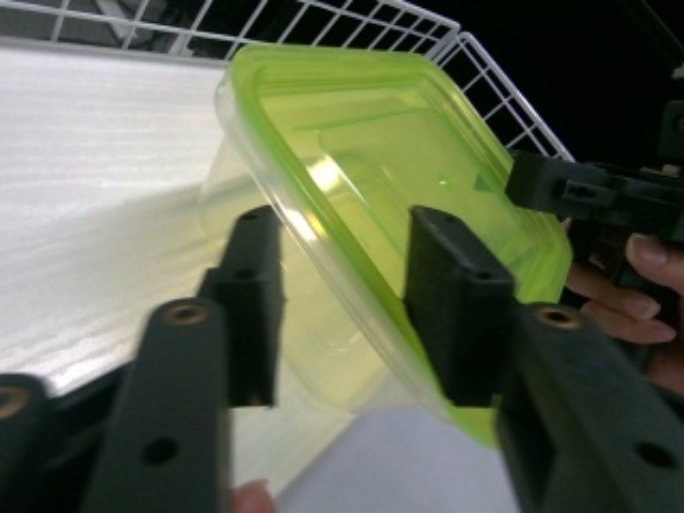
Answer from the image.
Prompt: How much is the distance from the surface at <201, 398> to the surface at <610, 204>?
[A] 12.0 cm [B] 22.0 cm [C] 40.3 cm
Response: B

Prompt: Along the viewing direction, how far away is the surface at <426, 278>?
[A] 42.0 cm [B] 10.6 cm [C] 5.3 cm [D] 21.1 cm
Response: B

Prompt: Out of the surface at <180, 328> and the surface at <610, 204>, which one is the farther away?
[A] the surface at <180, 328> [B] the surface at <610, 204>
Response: B

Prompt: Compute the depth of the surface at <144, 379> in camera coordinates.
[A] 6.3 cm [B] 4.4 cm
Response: A

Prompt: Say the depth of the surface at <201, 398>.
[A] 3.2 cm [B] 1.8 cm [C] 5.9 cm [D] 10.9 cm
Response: C

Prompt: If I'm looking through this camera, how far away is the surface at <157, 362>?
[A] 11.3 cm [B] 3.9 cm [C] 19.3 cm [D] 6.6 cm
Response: D

